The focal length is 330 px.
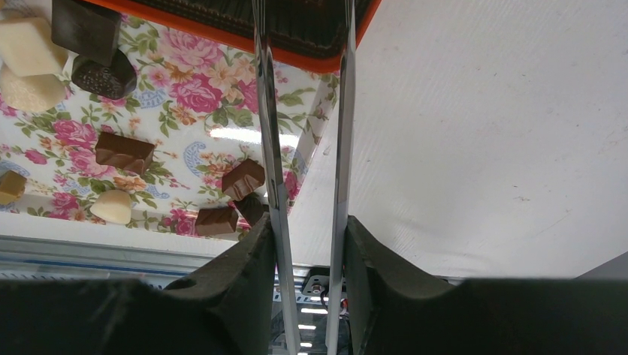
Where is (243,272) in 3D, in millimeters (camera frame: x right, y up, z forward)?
(-17, -23, 79)

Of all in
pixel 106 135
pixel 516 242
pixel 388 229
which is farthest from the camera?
pixel 516 242

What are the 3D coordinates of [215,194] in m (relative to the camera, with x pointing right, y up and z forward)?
(-0.087, -0.015, 0.285)

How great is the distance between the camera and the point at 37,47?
0.17 m

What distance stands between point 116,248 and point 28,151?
0.523 ft

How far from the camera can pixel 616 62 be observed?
7.95 inches

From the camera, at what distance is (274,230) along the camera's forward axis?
117mm

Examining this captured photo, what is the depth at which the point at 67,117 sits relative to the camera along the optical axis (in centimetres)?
21.9

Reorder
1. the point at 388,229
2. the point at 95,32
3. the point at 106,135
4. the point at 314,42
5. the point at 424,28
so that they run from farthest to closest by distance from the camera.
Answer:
the point at 388,229, the point at 106,135, the point at 424,28, the point at 95,32, the point at 314,42

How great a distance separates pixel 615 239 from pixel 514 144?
23.9cm

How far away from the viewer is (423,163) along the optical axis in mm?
266

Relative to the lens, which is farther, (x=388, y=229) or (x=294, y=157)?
(x=388, y=229)

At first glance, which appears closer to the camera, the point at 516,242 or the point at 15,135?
the point at 15,135

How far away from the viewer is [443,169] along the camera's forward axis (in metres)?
0.27

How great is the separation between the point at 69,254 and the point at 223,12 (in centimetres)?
37.8

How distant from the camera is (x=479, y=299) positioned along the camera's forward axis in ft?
0.11

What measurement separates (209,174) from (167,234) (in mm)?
119

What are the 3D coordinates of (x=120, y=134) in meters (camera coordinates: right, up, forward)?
(-0.139, 0.031, 0.232)

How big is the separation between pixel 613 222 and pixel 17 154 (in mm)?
555

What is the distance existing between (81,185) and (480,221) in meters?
0.38

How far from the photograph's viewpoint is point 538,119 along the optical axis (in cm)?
23.4

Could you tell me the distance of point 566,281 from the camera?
1.32 inches

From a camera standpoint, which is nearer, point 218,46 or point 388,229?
point 218,46
